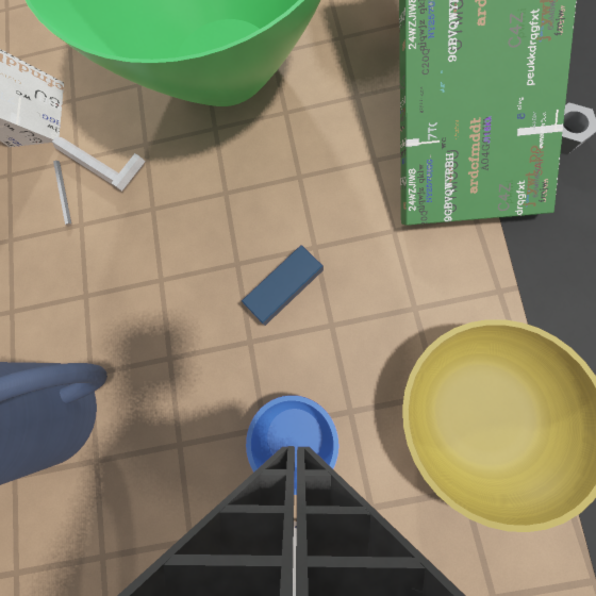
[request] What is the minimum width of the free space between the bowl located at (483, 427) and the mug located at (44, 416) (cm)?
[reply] 16.1
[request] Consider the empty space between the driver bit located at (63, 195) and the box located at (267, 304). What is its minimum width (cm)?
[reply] 14.4
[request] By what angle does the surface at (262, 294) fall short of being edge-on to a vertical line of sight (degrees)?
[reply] 90
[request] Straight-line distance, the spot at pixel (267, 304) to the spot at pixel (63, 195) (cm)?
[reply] 17.8
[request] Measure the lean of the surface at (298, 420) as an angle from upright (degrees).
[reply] 90
